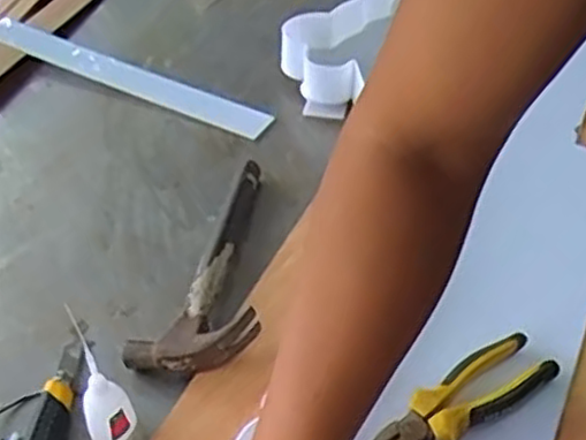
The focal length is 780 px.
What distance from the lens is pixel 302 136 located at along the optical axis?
99.0 centimetres

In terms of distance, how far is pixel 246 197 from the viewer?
0.887 meters

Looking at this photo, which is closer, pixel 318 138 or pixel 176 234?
pixel 176 234

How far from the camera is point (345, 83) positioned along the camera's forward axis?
0.993m

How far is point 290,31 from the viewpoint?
101.3 cm

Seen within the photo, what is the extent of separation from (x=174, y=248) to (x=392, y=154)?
452mm

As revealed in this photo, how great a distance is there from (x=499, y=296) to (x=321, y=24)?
41.8cm

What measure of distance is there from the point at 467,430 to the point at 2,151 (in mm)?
656

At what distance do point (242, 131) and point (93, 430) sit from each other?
0.473 metres

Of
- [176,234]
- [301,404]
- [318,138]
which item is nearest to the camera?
[301,404]

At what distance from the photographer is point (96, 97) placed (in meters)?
1.042

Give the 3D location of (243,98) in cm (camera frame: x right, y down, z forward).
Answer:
(-6.7, -15.8, 105.5)

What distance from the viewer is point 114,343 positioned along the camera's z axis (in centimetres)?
74.8

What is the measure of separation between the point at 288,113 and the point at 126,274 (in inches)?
12.84

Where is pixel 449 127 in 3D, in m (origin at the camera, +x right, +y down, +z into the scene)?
(0.082, -0.048, 0.427)

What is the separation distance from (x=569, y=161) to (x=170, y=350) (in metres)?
0.501

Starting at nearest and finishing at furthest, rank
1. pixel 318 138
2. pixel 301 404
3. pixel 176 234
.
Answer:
pixel 301 404 < pixel 176 234 < pixel 318 138

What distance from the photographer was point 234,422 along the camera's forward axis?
66.2 cm

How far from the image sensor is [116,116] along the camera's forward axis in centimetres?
102.0

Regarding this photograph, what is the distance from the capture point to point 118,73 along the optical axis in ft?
3.557

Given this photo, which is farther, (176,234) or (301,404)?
(176,234)

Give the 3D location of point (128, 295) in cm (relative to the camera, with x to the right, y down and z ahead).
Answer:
(-17.0, 7.8, 79.4)
